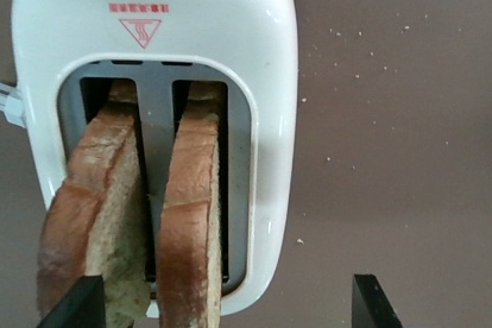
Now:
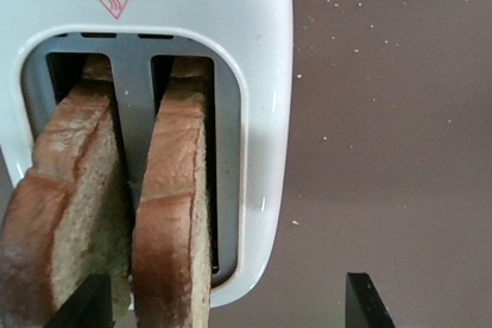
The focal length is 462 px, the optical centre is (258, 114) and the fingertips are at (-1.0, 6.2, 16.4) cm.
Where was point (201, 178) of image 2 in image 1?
[215, 190]
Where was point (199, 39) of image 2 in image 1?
[214, 66]
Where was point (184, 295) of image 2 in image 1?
[201, 290]
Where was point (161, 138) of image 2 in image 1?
[180, 153]
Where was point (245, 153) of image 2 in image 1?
[254, 169]
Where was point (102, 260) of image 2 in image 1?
[124, 265]
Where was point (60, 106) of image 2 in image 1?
[90, 124]
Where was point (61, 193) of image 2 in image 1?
[94, 199]
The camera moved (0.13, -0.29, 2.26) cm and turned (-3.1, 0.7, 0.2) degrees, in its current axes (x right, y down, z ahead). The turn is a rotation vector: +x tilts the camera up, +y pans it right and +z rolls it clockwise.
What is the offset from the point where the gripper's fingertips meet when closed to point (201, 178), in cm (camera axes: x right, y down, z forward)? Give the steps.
Same point in image 1: (215, 190)
Lens distortion: small
Corrected for the turn = (215, 190) rotated by (3.1, -0.7, -0.2) degrees = (210, 165)
Shift in y = 165 − 178 = -13 px
Pixels from centre = 165 − 114 = 51 px
Depth = (focal length × move down − pixels from centre × move ahead) / shift = (462 × (-0.29) − 51 × 2.26) / (-13) = (-133.98 − 115.26) / (-13) = -249.24 / (-13) = 19.2 cm
Right of the camera = (x − centre x) × depth / focal length = (201 − 258) × 19.2 / 462 = -2.4 cm
Down from the camera = (y − centre y) × depth / focal length = (178 − 114) × 19.2 / 462 = 2.7 cm
From the fingertips = (right, down, depth) − fingertips = (-2.4, 2.7, 19.2) − (-1.0, 6.2, 16.4) = (-1.4, -3.5, 2.8) cm
Between the fingers? no
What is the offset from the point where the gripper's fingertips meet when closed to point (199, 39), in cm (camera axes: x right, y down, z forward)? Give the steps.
Same point in image 1: (214, 66)
Lens distortion: small
Corrected for the turn = (214, 66) rotated by (3.1, -0.7, -0.2) degrees = (208, 41)
Shift in x = 208 − 199 = 9 px, too small to triangulate
Depth ≈ 17.1 cm
Right of the camera = (x − centre x) × depth / focal length = (199 − 258) × 17.1 / 462 = -2.2 cm
Down from the camera = (y − centre y) × depth / focal length = (39 − 114) × 17.1 / 462 = -2.8 cm
From the fingertips = (right, down, depth) − fingertips = (-2.2, -2.8, 17.1) − (-1.0, 6.2, 16.4) = (-1.2, -9.0, 0.7) cm
Between the fingers? no
